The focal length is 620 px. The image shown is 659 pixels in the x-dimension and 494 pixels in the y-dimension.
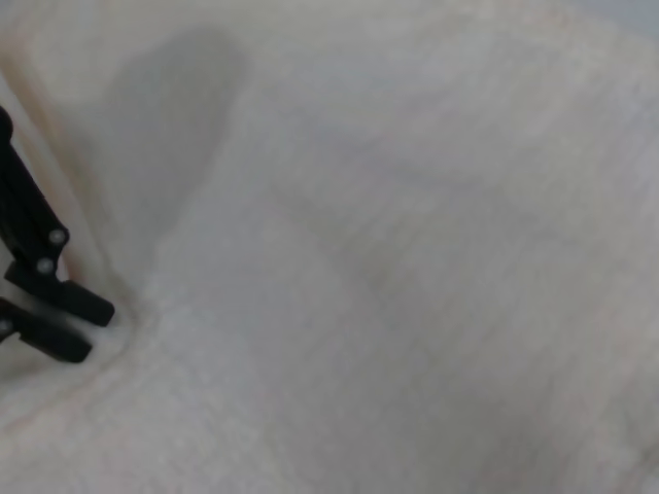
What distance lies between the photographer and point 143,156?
25.3 centimetres

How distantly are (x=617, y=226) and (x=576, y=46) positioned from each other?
8.1 centimetres

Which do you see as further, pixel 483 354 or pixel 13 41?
pixel 13 41

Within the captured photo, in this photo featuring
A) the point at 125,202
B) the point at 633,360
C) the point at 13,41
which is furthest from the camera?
the point at 13,41

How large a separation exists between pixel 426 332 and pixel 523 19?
14.3 centimetres

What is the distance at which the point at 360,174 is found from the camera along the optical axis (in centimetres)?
23.9

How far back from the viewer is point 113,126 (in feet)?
0.857

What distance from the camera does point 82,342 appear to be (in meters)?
0.217

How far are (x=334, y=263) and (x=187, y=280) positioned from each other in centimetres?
5.4

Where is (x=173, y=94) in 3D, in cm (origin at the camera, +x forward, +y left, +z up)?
(26.6, 6.9, 6.5)

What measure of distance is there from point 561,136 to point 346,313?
0.348 ft

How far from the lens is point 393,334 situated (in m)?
0.213

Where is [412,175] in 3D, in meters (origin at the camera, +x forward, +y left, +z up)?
(0.237, -0.029, 0.028)

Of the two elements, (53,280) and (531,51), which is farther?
(531,51)

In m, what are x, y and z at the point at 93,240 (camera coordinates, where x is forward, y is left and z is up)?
(0.237, 0.092, 0.003)

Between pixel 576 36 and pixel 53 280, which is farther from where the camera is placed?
pixel 576 36

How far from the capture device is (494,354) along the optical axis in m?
0.206

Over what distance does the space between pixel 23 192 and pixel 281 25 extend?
0.461 feet

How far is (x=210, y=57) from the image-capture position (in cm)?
27.3

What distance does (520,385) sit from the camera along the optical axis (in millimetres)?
202

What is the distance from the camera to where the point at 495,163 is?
0.235 m

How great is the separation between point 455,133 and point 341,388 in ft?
0.354

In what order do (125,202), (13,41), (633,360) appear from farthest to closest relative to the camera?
(13,41), (125,202), (633,360)
